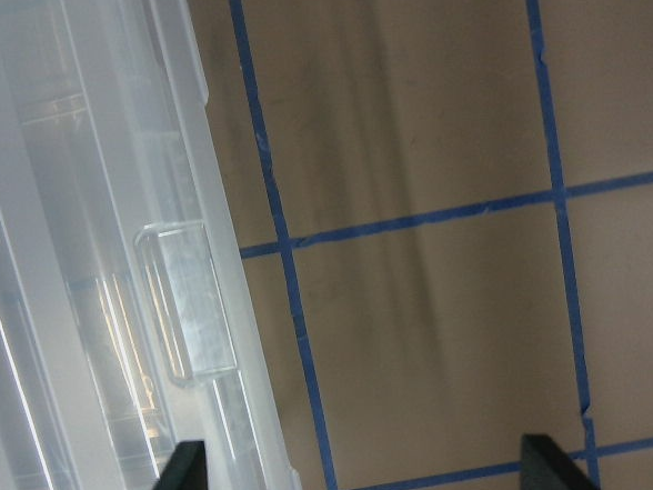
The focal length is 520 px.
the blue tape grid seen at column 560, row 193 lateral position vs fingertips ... Right 19 cm
